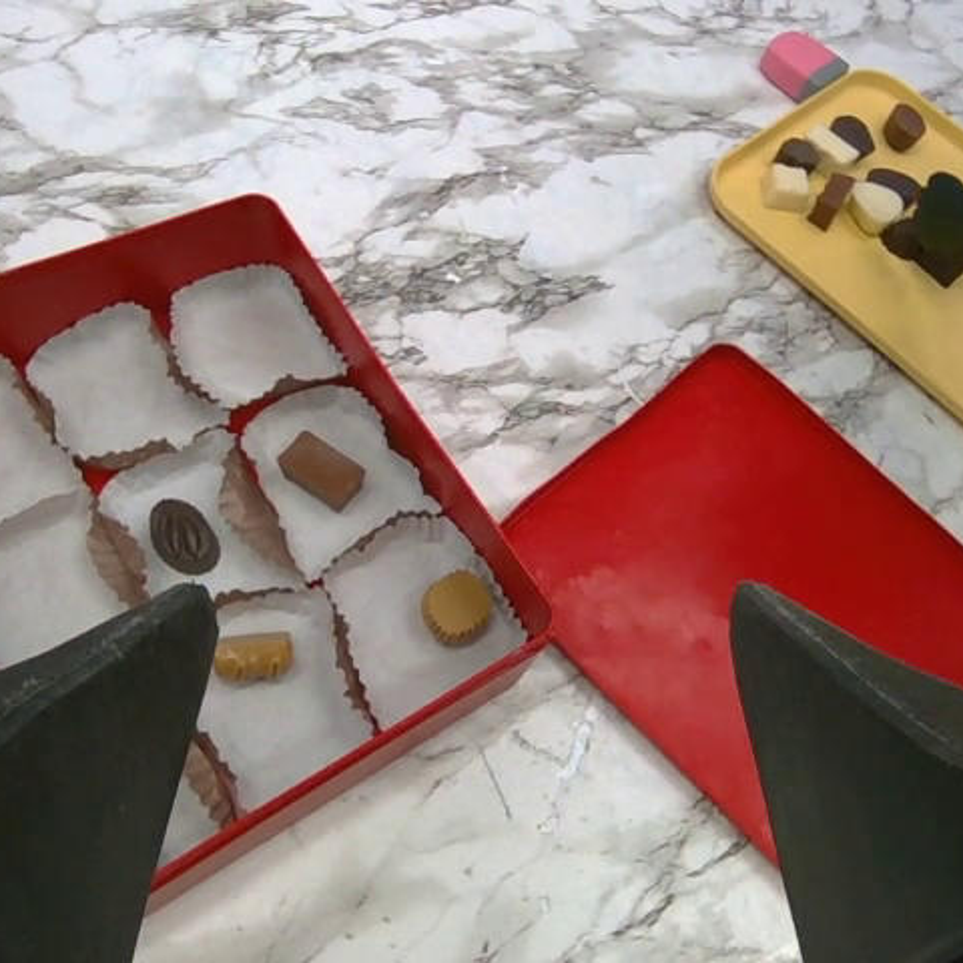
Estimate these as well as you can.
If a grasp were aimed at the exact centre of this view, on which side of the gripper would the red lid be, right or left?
right

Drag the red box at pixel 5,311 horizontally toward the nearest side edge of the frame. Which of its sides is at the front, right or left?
left

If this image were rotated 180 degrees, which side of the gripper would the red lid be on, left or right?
left

